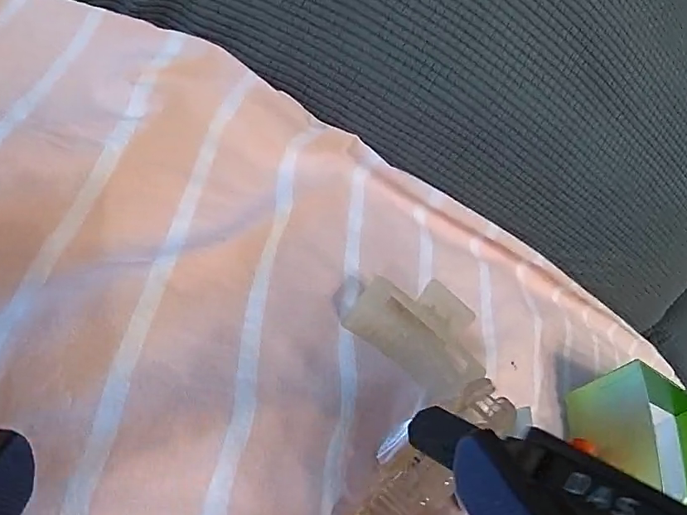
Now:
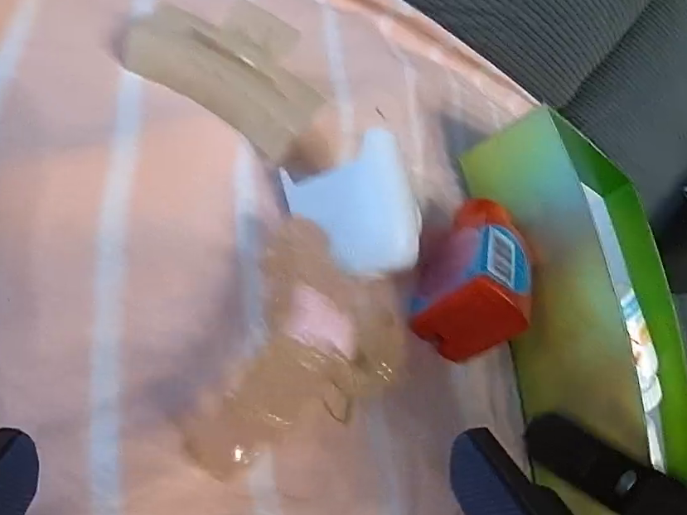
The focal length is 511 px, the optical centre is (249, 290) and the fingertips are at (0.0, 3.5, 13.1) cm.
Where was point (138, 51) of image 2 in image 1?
[355, 315]
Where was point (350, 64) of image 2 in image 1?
[497, 320]
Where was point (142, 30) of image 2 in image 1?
[356, 291]
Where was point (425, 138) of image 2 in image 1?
[542, 381]
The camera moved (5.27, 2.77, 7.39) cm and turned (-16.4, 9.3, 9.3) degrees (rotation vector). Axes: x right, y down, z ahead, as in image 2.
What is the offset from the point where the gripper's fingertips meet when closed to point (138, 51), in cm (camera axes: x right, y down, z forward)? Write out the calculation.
Same point in image 1: (355, 315)
Lens distortion: too large to triangulate
Depth by eye: about 19.0 cm
Right of the camera: about -4.5 cm
Down from the camera: about -9.8 cm
Offset = (right, down, depth) - fingertips = (-4.5, -9.8, 19.0) - (0.0, 3.5, 13.1) = (-4.5, -13.3, 5.9) cm
Is that point where the fingertips would close? no
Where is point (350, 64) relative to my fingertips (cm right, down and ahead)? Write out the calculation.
Same point in image 1: (497, 320)
Lens distortion: too large to triangulate
Depth by eye: about 26.5 cm
Right of the camera: about 5.8 cm
Down from the camera: about -12.8 cm
Offset = (right, down, depth) - fingertips = (5.8, -12.8, 26.5) - (0.0, 3.5, 13.1) = (5.8, -16.3, 13.4) cm
Is that point where the fingertips would close? no
